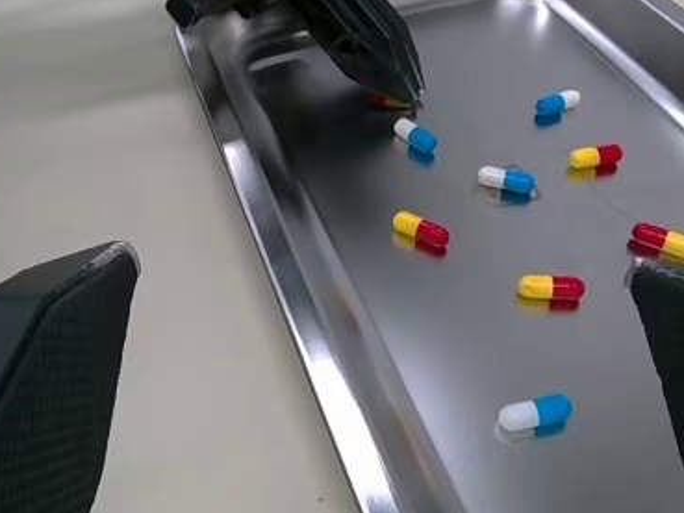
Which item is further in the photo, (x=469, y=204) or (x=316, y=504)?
(x=469, y=204)

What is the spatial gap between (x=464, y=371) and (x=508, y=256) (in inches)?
1.93

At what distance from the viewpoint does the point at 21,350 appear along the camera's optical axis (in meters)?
0.07

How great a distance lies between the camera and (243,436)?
0.675ft

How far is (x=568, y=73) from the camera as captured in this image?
1.024ft

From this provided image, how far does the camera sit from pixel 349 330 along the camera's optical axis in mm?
224

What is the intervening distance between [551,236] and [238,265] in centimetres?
10.8

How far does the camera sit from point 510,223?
25.5 centimetres

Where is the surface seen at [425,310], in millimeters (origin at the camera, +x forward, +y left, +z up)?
(231, -26, -17)

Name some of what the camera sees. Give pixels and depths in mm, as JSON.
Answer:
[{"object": "red-yellow capsule", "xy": [384, 102], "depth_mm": 300}]

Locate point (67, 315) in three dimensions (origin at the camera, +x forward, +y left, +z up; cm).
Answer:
(7.5, 2.9, -0.6)

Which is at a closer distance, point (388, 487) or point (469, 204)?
point (388, 487)

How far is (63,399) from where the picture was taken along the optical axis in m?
0.07

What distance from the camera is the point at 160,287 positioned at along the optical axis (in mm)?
241

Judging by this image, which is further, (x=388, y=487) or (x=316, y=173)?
(x=316, y=173)

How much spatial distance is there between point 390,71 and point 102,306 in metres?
0.21

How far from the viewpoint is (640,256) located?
0.24m

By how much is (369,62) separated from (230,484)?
16.4cm
